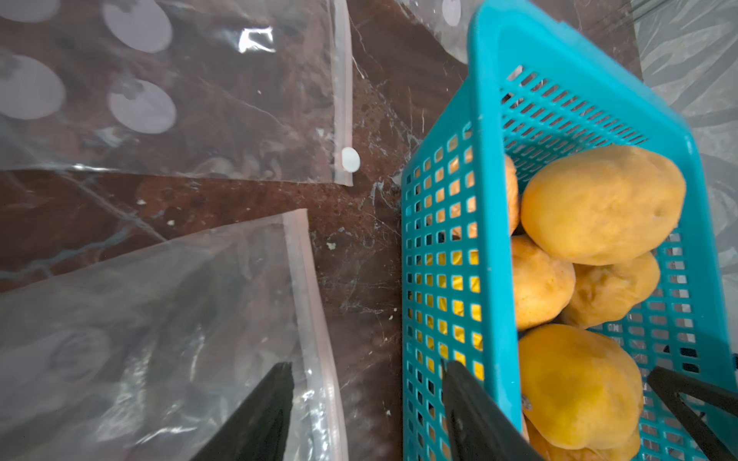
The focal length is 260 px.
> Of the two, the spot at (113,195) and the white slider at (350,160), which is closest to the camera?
The spot at (113,195).
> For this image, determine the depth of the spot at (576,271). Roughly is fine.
201 mm.
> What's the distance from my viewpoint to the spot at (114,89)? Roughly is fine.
123 mm.
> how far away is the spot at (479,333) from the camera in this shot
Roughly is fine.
108 mm.
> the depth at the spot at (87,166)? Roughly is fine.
120 mm.
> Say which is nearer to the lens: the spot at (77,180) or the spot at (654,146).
The spot at (77,180).
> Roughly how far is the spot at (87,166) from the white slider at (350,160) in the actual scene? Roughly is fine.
132 mm.
